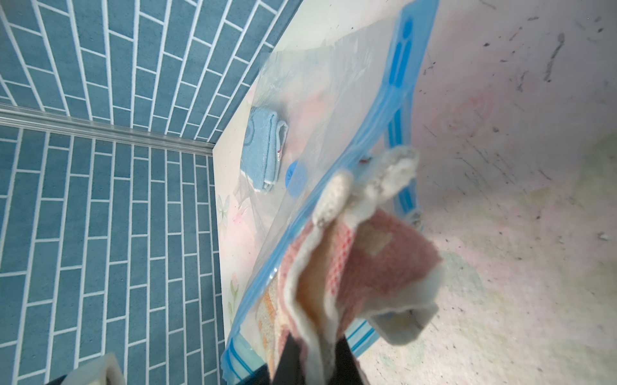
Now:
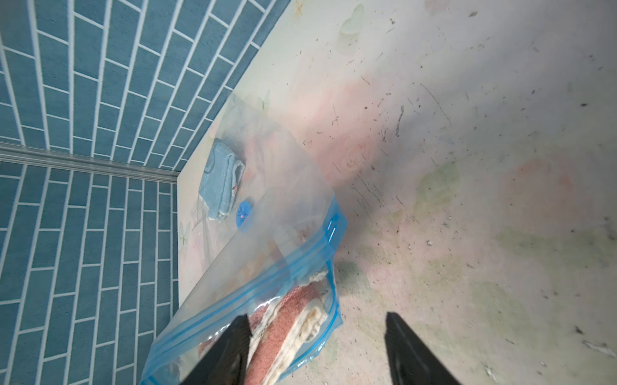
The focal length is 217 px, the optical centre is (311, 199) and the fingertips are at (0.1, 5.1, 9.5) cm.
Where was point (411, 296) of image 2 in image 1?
[558, 306]
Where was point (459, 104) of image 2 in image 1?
out of view
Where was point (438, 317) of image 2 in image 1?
[611, 339]
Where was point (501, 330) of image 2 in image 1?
out of view
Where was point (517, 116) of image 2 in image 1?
out of view
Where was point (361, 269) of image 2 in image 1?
[468, 262]
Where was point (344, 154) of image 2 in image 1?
[444, 113]
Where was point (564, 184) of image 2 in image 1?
out of view
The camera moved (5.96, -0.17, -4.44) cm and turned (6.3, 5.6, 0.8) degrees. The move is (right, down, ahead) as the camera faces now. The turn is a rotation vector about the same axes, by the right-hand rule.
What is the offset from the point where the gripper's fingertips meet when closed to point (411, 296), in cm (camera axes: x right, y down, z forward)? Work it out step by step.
In image 1: (558, 306)
Lens distortion: small
Without the rotation = (558, 306) rotated by (-6.3, -5.6, -0.8) degrees = (528, 321)
Disparity in x = 528 - 411 = 117 px
Pixels from centre = 528 - 311 = 217 px
Depth = (focal length × move right - pixels from centre × move ahead) / disparity = (217 × 5.96 - 217 × (-4.44)) / 117 = (1293.32 - (-963.48)) / 117 = 2256.8 / 117 = 19.3 cm
Right of the camera ≈ 8.8 cm
Down from the camera ≈ 8.0 cm
Offset = (right, down, depth) - fingertips = (8.8, 8.0, 19.3) - (0.1, 5.1, 9.5) = (8.7, 2.9, 9.8) cm
Between the fingers? no
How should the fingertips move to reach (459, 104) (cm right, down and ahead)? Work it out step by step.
In image 1: out of view, so can't triangulate
Depth ≈ 18.1 cm
Right of the camera ≈ 12.4 cm
Down from the camera ≈ -7.4 cm
Offset = (right, down, depth) - fingertips = (12.4, -7.4, 18.1) - (0.1, 5.1, 9.5) = (12.3, -12.5, 8.6) cm
Between the fingers? no
